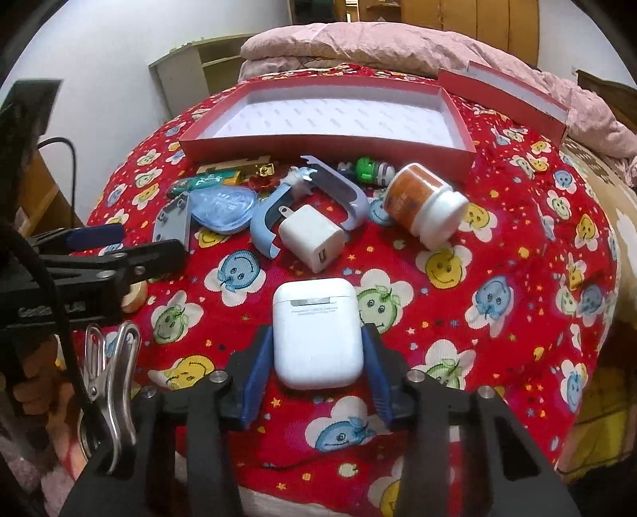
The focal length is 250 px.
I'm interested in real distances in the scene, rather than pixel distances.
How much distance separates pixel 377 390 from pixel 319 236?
0.082 metres

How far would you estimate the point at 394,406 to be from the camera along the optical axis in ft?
0.212

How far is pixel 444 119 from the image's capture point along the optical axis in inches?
9.04

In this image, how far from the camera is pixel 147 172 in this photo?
0.244m

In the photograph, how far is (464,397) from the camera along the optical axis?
0.212 ft

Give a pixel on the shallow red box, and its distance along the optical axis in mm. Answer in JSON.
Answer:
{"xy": [327, 145], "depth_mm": 172}

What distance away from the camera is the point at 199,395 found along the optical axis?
0.208 ft

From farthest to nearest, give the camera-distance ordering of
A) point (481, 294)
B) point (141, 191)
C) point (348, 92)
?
point (348, 92) → point (141, 191) → point (481, 294)

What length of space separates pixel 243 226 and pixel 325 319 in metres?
0.090

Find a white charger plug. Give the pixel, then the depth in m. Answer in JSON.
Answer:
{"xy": [313, 237], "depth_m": 0.130}

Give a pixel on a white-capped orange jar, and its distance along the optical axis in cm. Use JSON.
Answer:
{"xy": [424, 207], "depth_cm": 12.5}

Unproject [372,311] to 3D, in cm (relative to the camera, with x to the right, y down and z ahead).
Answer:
(2.9, 2.4, 13.0)

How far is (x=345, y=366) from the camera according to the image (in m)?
0.100

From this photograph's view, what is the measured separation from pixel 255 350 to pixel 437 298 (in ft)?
0.332

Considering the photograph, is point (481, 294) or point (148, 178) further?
point (148, 178)

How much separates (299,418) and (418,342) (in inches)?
2.79

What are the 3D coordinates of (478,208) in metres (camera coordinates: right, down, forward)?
(0.124, -0.045, 0.157)

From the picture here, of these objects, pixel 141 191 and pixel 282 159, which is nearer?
pixel 282 159

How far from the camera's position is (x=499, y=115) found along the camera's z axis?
0.236 metres

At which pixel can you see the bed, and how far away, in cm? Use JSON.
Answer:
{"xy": [518, 247], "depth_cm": 12.5}

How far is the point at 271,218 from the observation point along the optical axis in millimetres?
158

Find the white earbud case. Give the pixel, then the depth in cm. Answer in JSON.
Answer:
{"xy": [317, 332], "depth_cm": 10.7}
